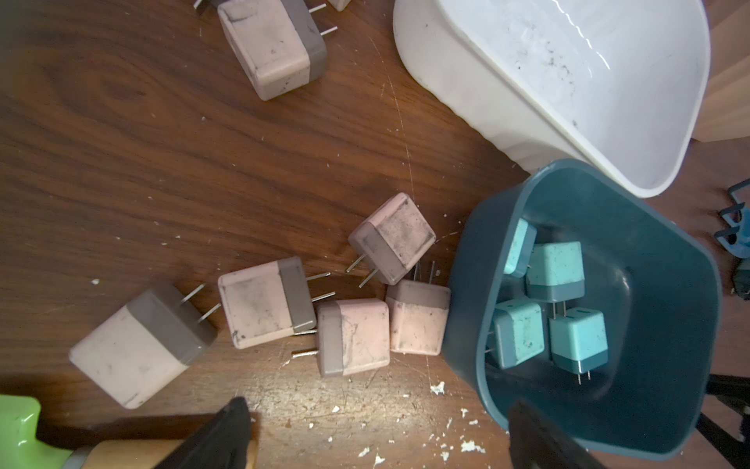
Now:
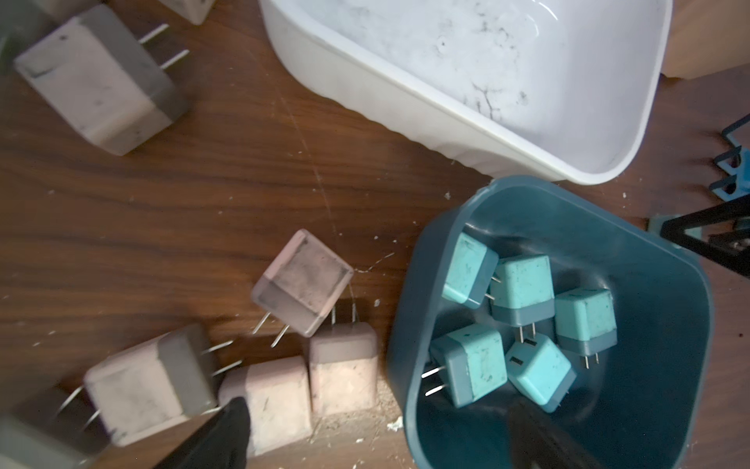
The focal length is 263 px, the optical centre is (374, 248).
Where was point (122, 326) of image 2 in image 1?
[233, 245]
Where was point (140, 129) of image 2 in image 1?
[289, 81]
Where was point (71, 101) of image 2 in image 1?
[258, 45]
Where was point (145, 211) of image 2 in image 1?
[271, 150]
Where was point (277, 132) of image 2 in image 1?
[382, 109]
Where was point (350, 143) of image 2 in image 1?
[436, 131]
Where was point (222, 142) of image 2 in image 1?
[340, 108]
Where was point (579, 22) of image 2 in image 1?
[627, 72]
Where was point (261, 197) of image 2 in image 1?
[361, 160]
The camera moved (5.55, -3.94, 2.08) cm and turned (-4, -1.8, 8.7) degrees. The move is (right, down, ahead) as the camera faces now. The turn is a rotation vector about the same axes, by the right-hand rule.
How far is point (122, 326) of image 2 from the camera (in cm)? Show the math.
In image 1: (233, 245)
Lens distortion: small
With the camera's turn undone = (233, 245) rotated by (4, 1.8, -8.7) degrees = (243, 247)
Disparity in x = 243 − 122 = 121 px
Pixels from centre = 243 − 374 = -131 px
Depth = (focal length × move right − pixels from centre × move ahead) ÷ disparity = (263 × 5.55 − (-131) × 2.08) ÷ 121 = (1459.65 − (-272.48)) ÷ 121 = 1732.13 ÷ 121 = 14.3 cm
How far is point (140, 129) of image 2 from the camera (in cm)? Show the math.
In image 1: (289, 81)
Lens distortion: small, but non-square pixels can throw off triangulation
Depth by eye ≈ 13.0 cm
